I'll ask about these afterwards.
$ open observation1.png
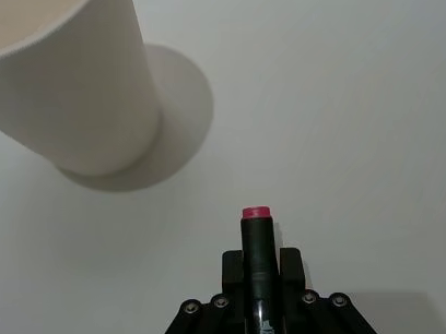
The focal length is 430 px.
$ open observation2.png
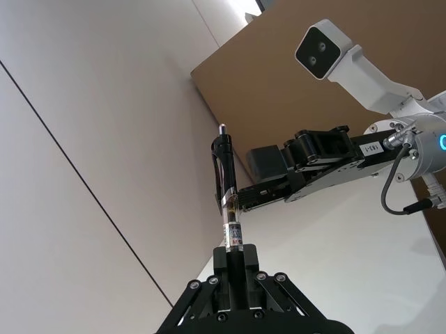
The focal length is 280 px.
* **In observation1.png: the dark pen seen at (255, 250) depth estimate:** 16 centimetres
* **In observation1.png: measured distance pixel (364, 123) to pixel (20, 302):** 19 centimetres
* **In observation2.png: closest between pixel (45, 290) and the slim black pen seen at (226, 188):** the slim black pen seen at (226, 188)
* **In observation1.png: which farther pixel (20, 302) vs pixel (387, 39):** pixel (387, 39)
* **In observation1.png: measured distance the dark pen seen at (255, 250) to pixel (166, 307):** 6 centimetres
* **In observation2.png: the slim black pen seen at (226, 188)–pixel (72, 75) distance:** 58 centimetres
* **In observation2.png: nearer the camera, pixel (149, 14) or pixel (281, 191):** pixel (281, 191)
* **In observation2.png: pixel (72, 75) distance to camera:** 61 centimetres
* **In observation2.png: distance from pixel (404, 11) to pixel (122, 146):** 75 centimetres
